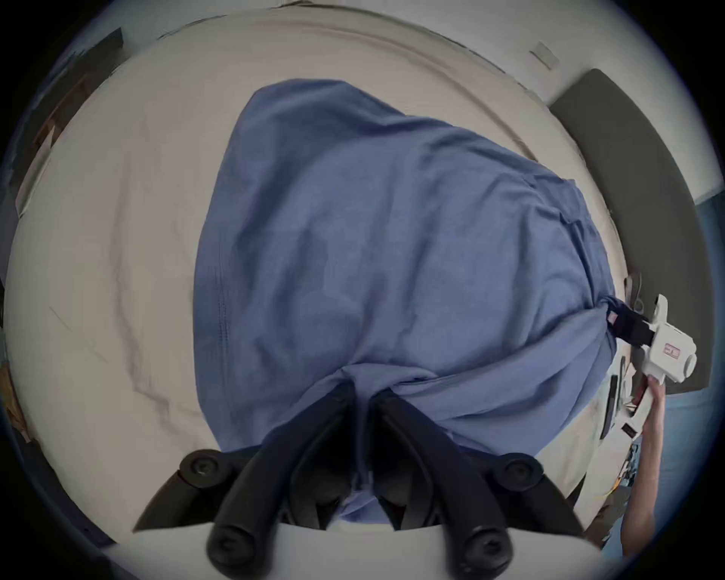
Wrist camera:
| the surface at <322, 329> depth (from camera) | 123 millimeters |
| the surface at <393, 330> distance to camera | 129 millimeters |
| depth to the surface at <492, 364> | 138 millimeters |
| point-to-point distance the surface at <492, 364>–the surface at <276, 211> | 189 millimeters |
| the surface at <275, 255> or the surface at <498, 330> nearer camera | the surface at <275, 255> |
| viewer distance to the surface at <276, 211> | 128 millimeters |
